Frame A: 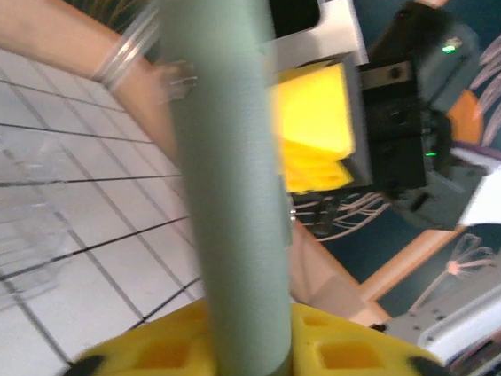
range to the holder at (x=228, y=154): 6 centimeters.
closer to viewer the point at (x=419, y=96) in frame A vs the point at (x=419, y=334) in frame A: The point at (x=419, y=96) in frame A.
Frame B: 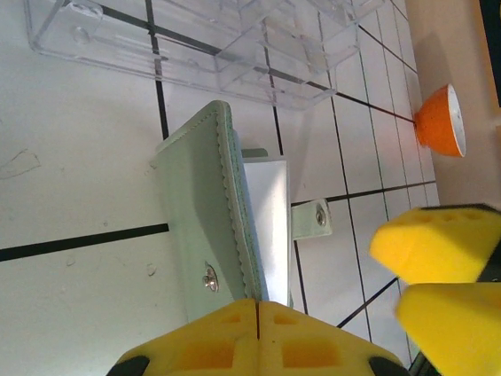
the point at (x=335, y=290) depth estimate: 28 centimeters.
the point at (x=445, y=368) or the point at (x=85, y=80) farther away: The point at (x=85, y=80).
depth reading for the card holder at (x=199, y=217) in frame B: 12 centimeters.
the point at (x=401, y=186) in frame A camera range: 17 centimeters.
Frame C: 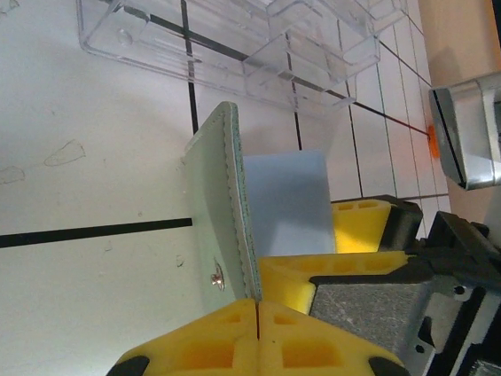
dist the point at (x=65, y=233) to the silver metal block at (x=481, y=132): 15 centimeters.
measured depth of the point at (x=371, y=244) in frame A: 74 centimeters.
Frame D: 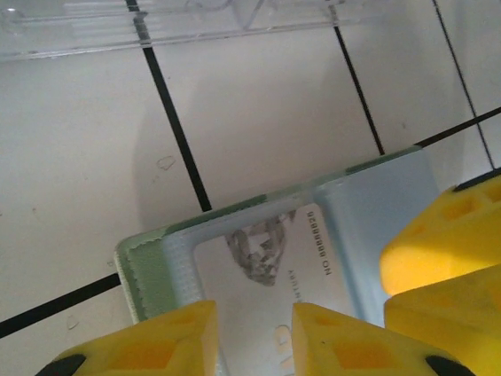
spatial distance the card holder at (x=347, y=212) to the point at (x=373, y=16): 12 centimeters.
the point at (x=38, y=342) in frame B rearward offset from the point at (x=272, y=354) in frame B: 5 centimeters.
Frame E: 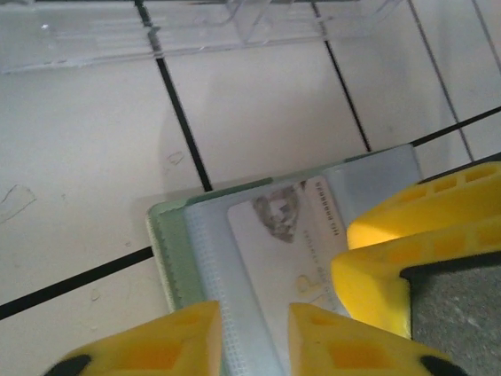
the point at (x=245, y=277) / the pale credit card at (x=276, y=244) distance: 2 centimeters.
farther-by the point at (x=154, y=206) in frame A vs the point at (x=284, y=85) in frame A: 46 centimeters.
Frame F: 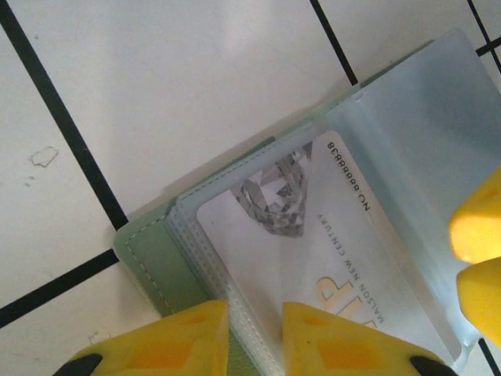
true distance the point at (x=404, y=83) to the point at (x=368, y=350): 11 centimeters.
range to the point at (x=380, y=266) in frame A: 73 centimeters.
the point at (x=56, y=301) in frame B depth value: 12 centimeters.
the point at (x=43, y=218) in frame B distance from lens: 12 centimeters.
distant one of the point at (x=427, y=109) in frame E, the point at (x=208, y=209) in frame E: The point at (x=427, y=109) in frame E.
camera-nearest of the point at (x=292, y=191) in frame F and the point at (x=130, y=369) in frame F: The point at (x=130, y=369) in frame F.
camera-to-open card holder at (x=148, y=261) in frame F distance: 9 centimeters.
